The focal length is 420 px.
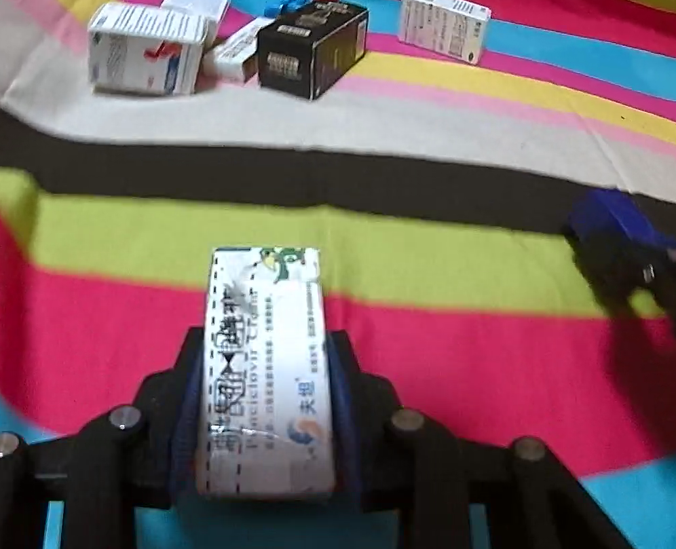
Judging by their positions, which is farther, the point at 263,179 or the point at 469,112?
the point at 469,112

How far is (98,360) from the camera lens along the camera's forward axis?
0.118 meters

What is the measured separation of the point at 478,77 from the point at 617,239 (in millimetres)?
162

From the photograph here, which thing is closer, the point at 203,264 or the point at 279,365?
the point at 279,365

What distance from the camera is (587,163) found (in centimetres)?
21.0

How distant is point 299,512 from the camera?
0.103 m

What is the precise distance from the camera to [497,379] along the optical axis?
0.434 feet

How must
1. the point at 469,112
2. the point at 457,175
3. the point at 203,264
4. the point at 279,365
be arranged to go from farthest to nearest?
the point at 469,112 → the point at 457,175 → the point at 203,264 → the point at 279,365

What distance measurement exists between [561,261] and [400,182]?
0.080 metres

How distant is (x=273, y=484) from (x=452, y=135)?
186 mm

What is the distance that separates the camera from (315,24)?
0.210 metres

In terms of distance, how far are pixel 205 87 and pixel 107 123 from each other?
0.200 feet

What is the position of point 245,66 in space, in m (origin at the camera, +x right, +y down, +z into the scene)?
(-0.050, -0.120, 0.215)

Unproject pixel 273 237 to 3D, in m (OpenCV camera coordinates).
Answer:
(-0.024, -0.014, 0.152)

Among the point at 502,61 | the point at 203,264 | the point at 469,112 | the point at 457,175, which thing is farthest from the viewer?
the point at 502,61

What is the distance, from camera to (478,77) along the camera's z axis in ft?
0.839

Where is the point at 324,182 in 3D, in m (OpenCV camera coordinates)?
(-0.005, -0.039, 0.173)

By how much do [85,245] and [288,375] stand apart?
97 millimetres

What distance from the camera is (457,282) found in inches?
5.94

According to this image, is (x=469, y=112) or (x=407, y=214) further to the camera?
(x=469, y=112)

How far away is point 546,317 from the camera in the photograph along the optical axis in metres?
0.147

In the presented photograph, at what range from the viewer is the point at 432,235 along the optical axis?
16.2 centimetres
